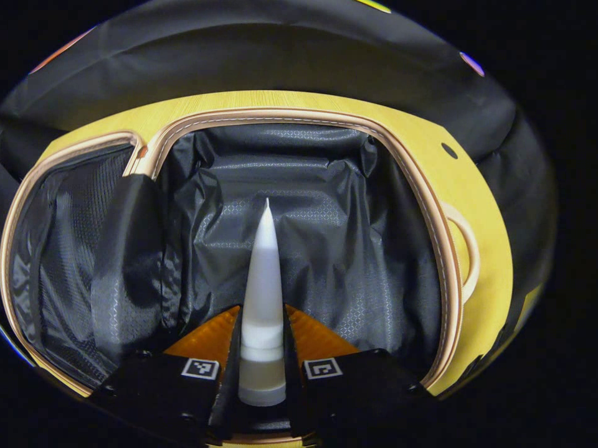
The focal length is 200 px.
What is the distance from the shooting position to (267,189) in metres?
0.180

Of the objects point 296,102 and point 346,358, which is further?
point 296,102

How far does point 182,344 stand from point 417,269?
6.60 inches

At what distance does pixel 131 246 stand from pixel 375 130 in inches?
8.94

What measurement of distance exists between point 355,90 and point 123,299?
0.470 metres

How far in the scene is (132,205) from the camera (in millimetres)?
84

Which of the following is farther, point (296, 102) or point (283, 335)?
point (296, 102)

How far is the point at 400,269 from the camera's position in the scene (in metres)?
0.153

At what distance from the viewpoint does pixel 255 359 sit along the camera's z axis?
80 millimetres

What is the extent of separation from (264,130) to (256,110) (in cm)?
2.4

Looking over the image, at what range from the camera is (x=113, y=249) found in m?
0.070

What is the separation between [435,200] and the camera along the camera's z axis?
0.422ft

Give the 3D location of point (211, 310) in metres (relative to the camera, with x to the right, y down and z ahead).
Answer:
(-0.066, 0.078, 0.129)

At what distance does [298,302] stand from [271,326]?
49mm

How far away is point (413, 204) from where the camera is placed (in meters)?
0.143

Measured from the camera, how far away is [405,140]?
292mm

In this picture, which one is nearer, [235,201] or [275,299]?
[275,299]

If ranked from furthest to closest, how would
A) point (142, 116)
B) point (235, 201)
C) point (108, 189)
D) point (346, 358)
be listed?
point (142, 116) > point (235, 201) > point (108, 189) > point (346, 358)

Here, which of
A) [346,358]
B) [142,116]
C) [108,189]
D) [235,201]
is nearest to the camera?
[346,358]

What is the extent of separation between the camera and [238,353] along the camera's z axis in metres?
0.078

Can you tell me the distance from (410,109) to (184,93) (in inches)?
19.53

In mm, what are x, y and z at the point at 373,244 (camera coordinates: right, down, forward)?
(72, 22, 178)

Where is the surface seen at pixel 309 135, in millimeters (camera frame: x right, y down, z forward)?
(13, -96, 172)
